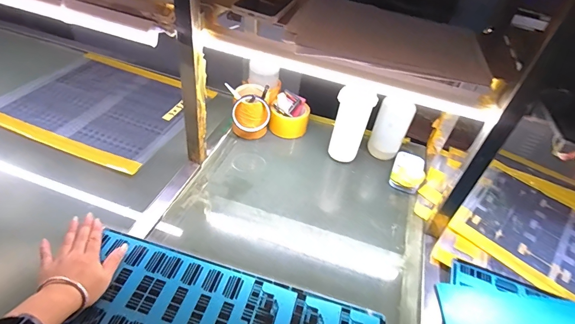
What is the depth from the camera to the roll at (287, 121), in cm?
85.4
